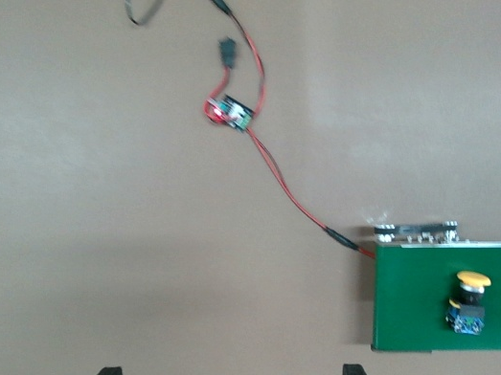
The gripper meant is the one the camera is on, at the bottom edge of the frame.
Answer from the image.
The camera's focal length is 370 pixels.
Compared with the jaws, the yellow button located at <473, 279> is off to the right.
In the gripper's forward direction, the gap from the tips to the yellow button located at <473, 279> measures 319 mm.
